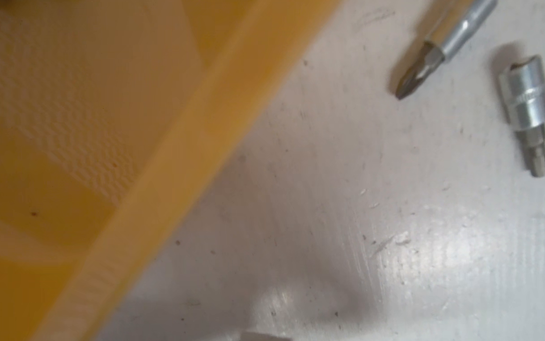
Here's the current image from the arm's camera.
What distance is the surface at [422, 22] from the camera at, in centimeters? 9.0 cm.
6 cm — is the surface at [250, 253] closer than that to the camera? No.
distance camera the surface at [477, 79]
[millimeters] 91 mm.
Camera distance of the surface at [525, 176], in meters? 0.094 m.
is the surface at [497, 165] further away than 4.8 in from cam No.
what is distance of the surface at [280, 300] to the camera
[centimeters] 10.7 cm.
